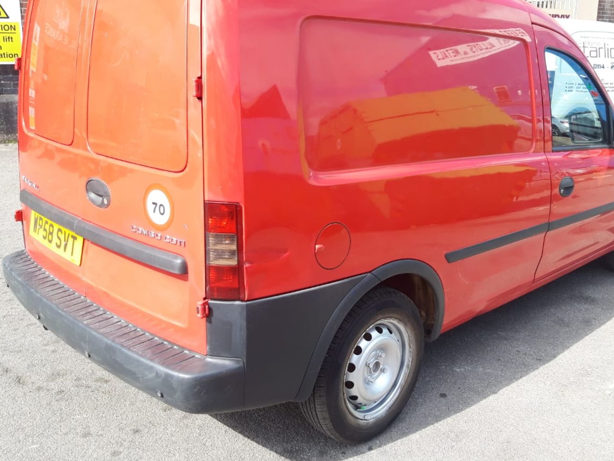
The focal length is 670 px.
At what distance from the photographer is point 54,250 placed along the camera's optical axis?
324 cm

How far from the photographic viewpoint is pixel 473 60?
10.3 feet

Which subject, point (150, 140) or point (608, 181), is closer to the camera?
point (150, 140)

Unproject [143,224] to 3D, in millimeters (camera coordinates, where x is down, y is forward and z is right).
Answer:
(-22, 2641, -627)

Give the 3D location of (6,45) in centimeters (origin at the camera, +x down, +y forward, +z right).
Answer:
(-253, 940, -408)

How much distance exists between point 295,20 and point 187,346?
126 cm

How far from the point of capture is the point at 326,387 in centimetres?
274

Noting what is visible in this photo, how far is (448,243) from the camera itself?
312cm

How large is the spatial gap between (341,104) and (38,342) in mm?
2387

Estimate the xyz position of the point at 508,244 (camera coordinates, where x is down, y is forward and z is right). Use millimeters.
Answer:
(77, 3503, 1067)

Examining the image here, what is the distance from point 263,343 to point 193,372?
10.4 inches

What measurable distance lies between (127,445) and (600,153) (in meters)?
3.18

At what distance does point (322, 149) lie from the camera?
2513 millimetres

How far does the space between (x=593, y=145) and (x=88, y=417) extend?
3236 mm

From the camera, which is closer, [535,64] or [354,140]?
[354,140]

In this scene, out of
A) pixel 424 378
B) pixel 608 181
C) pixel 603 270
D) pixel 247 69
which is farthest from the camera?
pixel 603 270

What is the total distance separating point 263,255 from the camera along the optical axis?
2.40 metres

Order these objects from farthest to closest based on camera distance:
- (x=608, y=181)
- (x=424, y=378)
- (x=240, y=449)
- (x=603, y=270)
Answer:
(x=603, y=270) → (x=608, y=181) → (x=424, y=378) → (x=240, y=449)

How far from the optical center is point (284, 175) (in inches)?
94.4

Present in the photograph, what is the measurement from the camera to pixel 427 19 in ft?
9.43

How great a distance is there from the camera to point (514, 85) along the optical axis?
133 inches

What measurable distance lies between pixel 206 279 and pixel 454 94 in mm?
1428

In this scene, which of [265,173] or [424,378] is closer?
[265,173]
